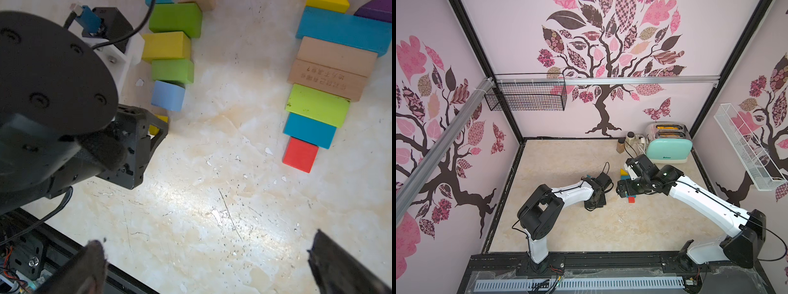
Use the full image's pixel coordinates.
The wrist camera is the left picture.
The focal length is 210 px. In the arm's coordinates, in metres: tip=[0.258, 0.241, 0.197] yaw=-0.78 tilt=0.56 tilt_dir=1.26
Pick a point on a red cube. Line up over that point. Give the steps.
Red cube: pixel (300, 155)
Going straight down, the gripper lands at: (249, 176)
Offset right in the picture ≈ 0.058 m
Offset up in the picture ≈ 0.028 m
Picture right, in the arm's axes = (cos(yaw), sin(yaw)) = (cos(-0.78), sin(-0.78)) = (0.711, -0.703)
Picture up, in the arm's axes = (-sin(yaw), cos(yaw)) = (0.703, 0.711)
Move = offset right × picture right + offset up × picture up = 0.058 × (0.711, -0.703) + 0.028 × (0.703, 0.711) = (0.061, -0.021) m
New position = tip + move = (0.258, 0.241) + (0.061, -0.021) = (0.319, 0.220) m
Distance to move = √(0.061² + (-0.021)²) = 0.065 m
Already lined up (within 0.02 m)? 0.065 ≥ 0.02, so no
